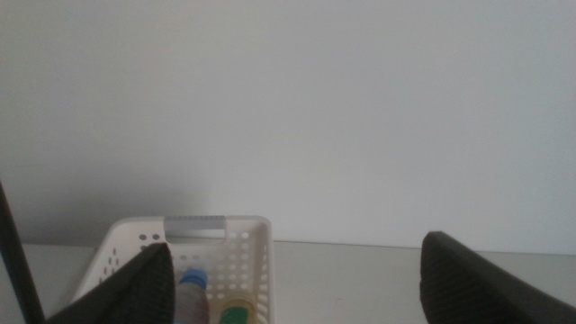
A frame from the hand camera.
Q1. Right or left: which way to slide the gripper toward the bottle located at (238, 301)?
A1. left

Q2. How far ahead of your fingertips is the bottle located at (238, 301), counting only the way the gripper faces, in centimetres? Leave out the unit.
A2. 29.9

